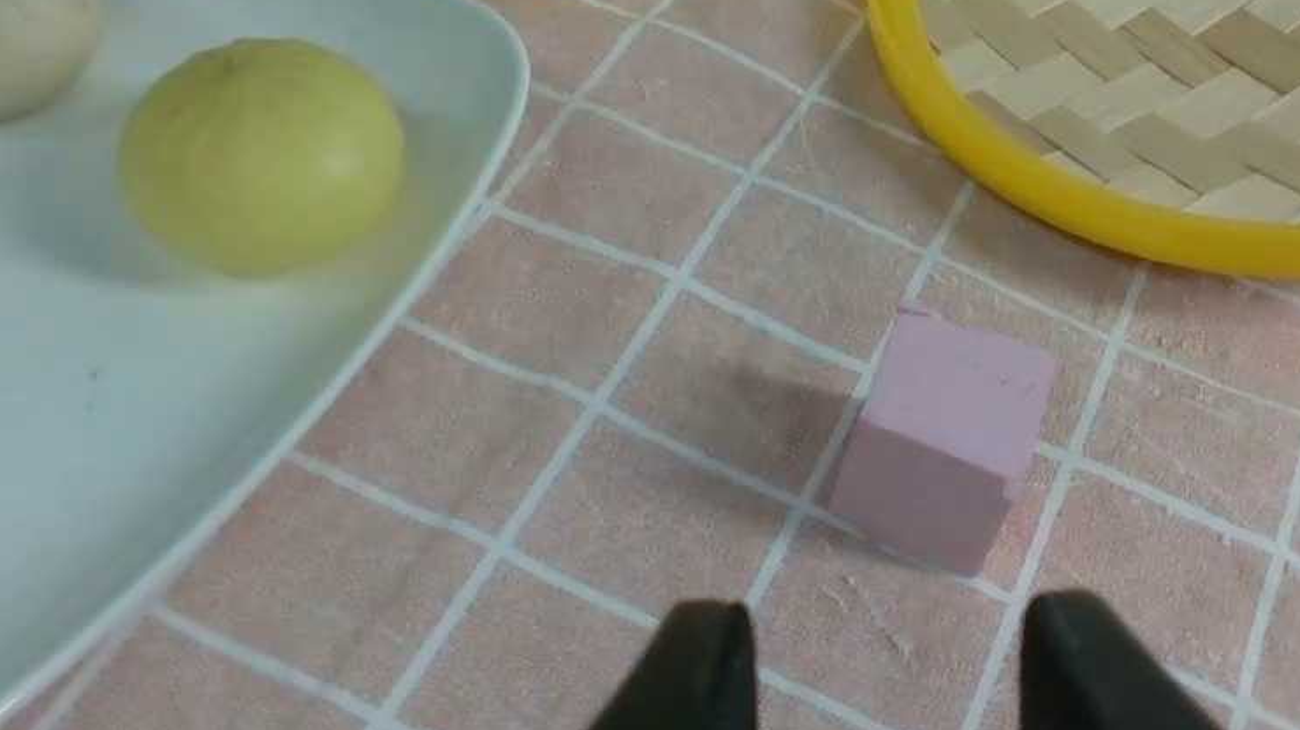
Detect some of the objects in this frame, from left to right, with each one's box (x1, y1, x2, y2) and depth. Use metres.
- yellow-green ball: [118, 39, 405, 278]; 0.309 m
- pink cube: [827, 306, 1057, 577]; 0.304 m

